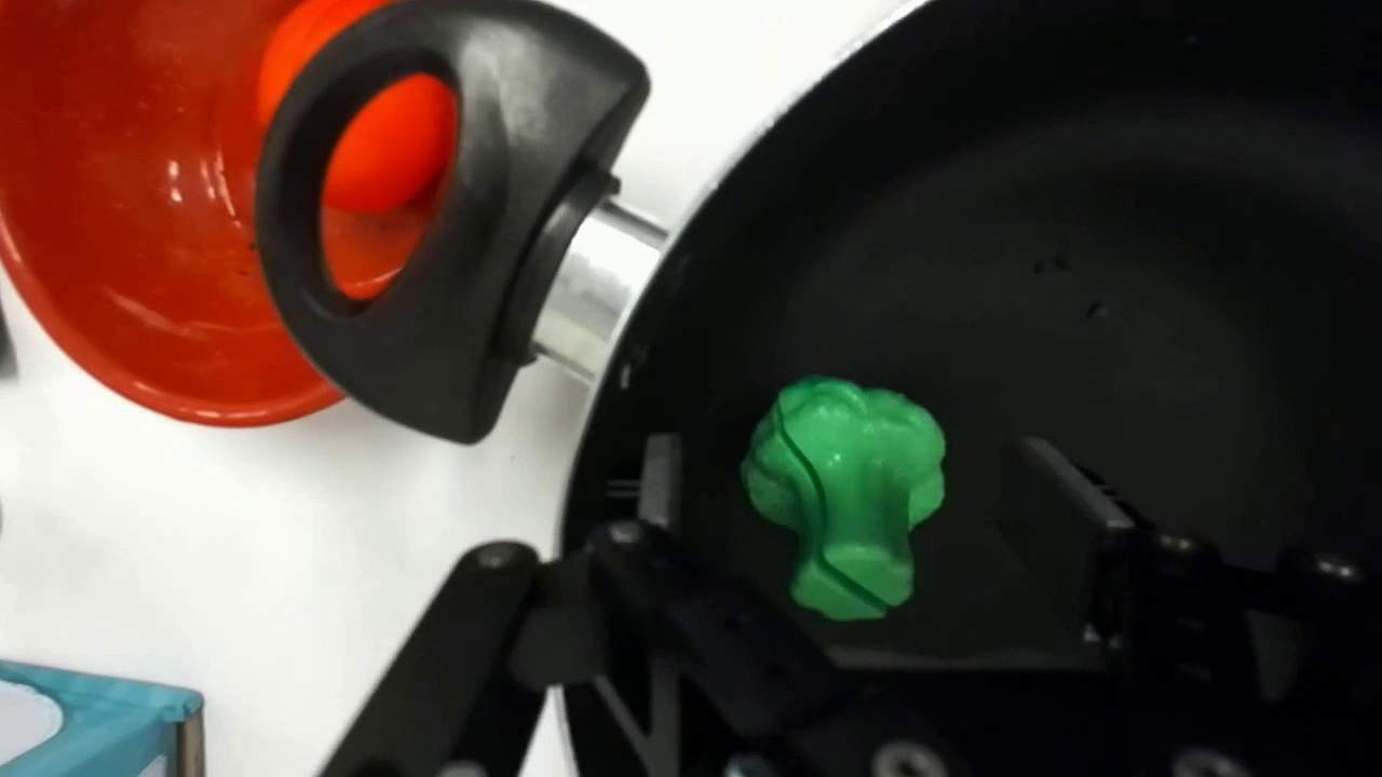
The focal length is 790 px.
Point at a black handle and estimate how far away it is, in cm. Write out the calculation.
Location: (502, 162)
Edge pixels: (271, 123), (563, 254)
Apparent span = sqrt((563 - 271)^2 + (254 - 123)^2) = 320 px
Actual span: about 5.7 cm
Distance = focal length * actual span / apparent span = 790 * 5.7 / 320 = 14.1 cm
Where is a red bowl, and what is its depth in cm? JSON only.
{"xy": [120, 271], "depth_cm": 24.7}
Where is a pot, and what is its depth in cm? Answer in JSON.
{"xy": [1166, 217], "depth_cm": 19.4}
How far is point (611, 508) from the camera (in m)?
0.165
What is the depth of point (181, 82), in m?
0.260
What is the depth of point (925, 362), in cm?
22.6
